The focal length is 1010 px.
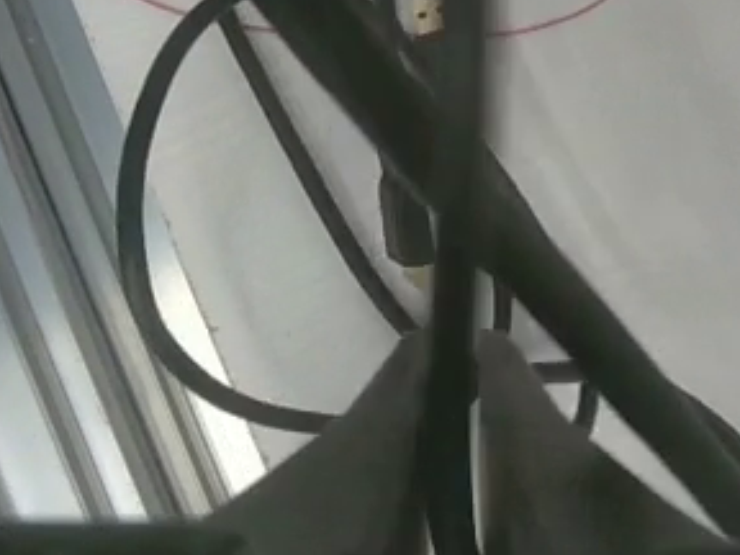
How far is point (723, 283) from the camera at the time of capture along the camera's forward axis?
1.026 feet

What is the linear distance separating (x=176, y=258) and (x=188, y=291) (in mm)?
12

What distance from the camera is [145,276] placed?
331mm

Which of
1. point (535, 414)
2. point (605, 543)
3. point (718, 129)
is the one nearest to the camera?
point (605, 543)

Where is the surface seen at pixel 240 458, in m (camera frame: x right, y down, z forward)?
(-0.041, 0.058, 0.326)

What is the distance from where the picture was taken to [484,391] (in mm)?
121

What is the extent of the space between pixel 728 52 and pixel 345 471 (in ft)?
0.868

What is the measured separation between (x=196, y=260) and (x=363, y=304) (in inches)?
2.19

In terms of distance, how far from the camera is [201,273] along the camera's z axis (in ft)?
1.075

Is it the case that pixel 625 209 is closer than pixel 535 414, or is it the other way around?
pixel 535 414

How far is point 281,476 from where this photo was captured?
0.096 meters

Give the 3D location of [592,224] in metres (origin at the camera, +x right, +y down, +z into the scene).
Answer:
(0.072, -0.017, 0.317)

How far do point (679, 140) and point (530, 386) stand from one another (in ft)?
0.711

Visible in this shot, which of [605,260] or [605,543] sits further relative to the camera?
[605,260]

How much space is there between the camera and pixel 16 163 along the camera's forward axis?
1.097ft

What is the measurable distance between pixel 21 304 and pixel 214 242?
0.065 m

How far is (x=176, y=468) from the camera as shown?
0.328 metres

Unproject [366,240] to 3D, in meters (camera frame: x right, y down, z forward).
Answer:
(-0.001, -0.012, 0.323)

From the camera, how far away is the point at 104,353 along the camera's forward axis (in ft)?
1.091

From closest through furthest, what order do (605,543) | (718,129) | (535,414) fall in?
(605,543) < (535,414) < (718,129)

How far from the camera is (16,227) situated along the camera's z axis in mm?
333

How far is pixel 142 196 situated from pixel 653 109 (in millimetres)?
167

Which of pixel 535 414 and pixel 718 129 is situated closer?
pixel 535 414
